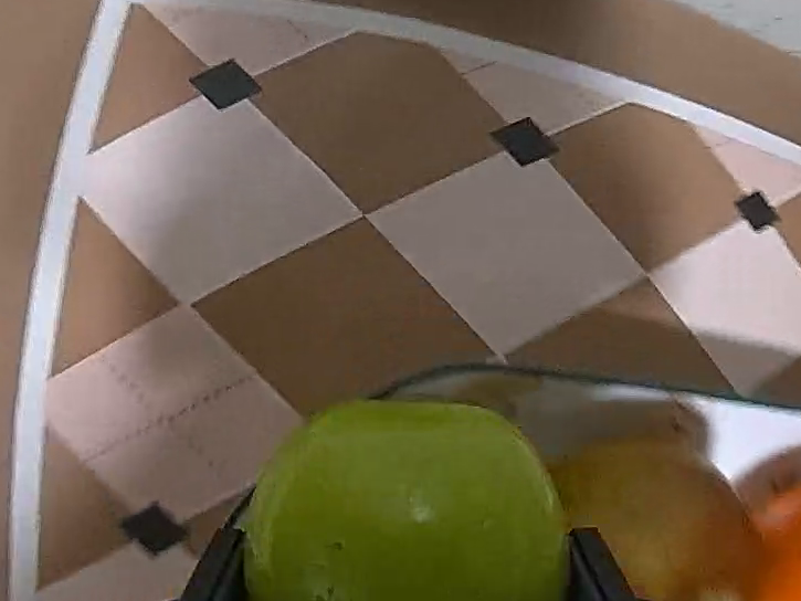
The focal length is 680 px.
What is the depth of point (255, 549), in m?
0.097
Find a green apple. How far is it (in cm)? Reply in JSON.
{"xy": [407, 572], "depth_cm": 8.9}
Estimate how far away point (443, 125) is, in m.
0.174
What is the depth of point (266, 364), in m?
0.168
